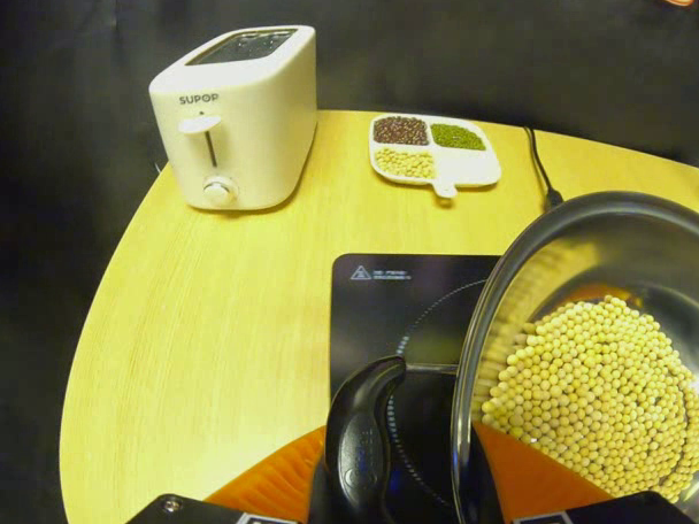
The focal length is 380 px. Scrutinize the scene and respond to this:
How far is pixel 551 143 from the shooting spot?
1.544ft

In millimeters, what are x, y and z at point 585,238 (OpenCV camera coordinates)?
(124, -15, 164)

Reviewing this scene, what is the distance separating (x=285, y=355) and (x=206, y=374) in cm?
6.5

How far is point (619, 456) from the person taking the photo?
0.137 m

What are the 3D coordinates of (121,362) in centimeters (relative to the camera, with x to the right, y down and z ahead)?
(-19.3, 9.1, 25.2)

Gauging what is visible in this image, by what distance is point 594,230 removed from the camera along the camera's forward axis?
16.2cm

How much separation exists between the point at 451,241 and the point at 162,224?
29.5 centimetres

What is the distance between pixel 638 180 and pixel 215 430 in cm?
64.3

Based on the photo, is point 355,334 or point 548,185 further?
point 548,185

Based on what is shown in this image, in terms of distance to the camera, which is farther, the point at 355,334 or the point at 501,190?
the point at 501,190

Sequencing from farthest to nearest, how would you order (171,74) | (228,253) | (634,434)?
(228,253) > (171,74) > (634,434)

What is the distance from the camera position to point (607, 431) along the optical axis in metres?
0.147

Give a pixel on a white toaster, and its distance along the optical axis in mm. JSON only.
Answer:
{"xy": [238, 116], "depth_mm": 265}

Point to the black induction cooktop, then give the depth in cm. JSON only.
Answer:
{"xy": [393, 289], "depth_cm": 24.9}

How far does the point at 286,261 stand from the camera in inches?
12.77

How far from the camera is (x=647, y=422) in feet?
0.475

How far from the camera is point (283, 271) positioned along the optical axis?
0.317m

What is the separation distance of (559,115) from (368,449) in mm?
587

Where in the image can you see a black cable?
(551, 195)

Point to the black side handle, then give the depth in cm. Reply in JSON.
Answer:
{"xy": [362, 449], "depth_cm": 10.0}

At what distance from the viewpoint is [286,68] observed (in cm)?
26.4
